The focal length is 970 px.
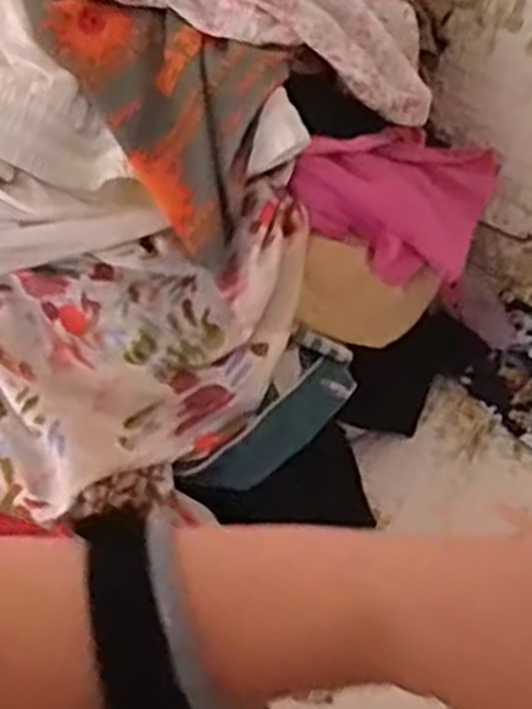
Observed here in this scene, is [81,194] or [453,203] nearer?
[81,194]

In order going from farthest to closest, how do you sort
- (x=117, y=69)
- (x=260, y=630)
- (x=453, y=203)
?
(x=453, y=203)
(x=117, y=69)
(x=260, y=630)

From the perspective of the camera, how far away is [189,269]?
2.386 feet

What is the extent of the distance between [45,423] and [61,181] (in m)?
0.172

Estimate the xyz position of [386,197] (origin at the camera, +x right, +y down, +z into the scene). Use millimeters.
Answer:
(94, -123, 755)

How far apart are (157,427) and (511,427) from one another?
12.69 inches

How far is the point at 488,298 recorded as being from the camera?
89.1 centimetres

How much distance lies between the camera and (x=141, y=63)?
69.0 cm

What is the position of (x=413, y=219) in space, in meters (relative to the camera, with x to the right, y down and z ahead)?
(0.118, -0.108, 0.770)

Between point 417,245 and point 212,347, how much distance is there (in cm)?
19.1

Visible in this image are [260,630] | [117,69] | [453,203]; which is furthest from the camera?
[453,203]

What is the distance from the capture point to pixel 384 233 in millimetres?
757

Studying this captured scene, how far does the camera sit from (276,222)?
27.80 inches

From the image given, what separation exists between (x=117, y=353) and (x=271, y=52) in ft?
0.807

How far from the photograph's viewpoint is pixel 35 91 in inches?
25.81

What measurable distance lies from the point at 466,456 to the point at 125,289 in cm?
33.0

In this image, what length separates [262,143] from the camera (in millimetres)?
687

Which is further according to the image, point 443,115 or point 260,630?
point 443,115

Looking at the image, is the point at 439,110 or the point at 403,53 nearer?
the point at 403,53

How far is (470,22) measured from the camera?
0.797 meters

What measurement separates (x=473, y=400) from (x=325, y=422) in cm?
16.7

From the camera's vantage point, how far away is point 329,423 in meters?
0.764

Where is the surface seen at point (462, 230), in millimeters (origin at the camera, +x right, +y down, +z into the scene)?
(162, -102, 797)
